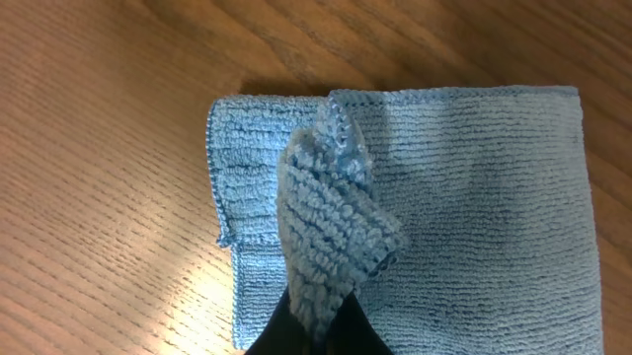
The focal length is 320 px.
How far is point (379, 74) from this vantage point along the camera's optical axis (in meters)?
0.151

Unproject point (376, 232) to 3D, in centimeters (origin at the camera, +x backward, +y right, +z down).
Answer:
(-7.8, 1.5, 1.4)

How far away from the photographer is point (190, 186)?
0.156 meters

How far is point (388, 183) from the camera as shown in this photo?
0.443ft

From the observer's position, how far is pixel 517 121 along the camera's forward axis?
0.442 ft

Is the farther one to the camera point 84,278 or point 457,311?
point 84,278

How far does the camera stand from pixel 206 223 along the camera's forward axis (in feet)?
0.515

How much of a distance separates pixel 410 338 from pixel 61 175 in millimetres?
178

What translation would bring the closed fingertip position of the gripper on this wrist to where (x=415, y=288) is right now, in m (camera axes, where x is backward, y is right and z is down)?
(-0.037, 0.042, 0.012)

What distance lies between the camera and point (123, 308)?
0.161 meters

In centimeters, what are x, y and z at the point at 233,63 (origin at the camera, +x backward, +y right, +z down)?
(-15.1, -3.7, -5.3)

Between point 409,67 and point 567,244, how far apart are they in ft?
0.341

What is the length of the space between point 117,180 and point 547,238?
0.651 feet

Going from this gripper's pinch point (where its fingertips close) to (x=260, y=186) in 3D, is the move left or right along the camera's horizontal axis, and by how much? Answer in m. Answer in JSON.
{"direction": "left", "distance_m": 0.022}

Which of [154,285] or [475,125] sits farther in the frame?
[154,285]

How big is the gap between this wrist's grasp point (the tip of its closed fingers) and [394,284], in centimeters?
5.1

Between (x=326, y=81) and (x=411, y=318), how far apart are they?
110 mm

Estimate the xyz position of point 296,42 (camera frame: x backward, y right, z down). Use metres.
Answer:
(-0.150, -0.008, -0.063)

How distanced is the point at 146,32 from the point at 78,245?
0.110 m

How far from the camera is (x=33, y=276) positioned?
15.9 cm

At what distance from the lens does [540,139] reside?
0.137 meters

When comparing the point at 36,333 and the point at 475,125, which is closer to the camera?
the point at 475,125

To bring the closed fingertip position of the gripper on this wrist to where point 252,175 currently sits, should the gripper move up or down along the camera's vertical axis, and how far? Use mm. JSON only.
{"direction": "up", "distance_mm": 35}

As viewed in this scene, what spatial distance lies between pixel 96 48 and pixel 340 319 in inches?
6.46

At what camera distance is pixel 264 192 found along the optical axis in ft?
0.447
